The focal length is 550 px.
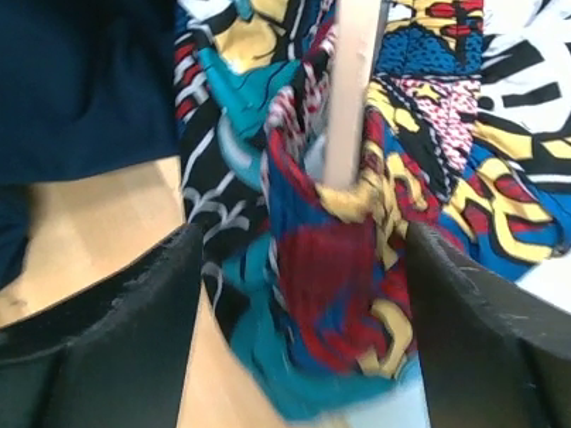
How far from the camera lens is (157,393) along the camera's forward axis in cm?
10.7

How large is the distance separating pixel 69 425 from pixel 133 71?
1.085 ft

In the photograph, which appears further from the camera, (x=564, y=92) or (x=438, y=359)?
(x=564, y=92)

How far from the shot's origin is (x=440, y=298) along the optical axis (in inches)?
4.29

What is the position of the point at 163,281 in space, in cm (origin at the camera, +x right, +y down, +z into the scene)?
(-2.4, 1.3, 10.9)

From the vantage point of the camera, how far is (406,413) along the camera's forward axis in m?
0.401

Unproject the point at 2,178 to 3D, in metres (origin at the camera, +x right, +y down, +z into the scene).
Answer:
(-0.178, -0.023, 0.351)

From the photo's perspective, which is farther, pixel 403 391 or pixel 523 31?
pixel 403 391

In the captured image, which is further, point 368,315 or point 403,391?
point 403,391

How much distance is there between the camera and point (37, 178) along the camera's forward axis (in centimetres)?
36.7

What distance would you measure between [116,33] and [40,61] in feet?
0.200

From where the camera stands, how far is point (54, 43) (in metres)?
0.302

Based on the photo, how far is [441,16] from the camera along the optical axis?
22.4cm

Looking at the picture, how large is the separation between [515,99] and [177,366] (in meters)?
0.152

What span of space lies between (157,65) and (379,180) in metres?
0.277

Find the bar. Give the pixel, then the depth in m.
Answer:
(359, 0), 0.127 m

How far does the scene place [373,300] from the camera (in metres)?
0.149

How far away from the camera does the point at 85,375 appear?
74 mm
